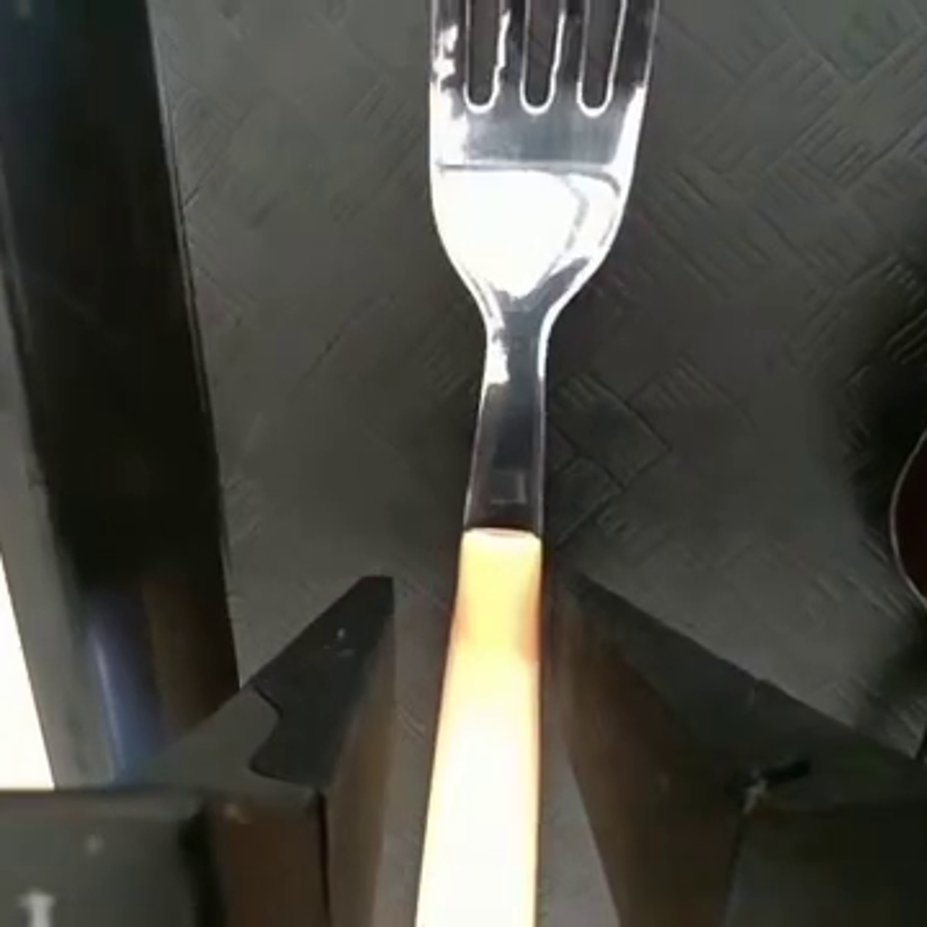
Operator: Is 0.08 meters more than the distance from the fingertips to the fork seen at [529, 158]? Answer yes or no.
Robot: yes
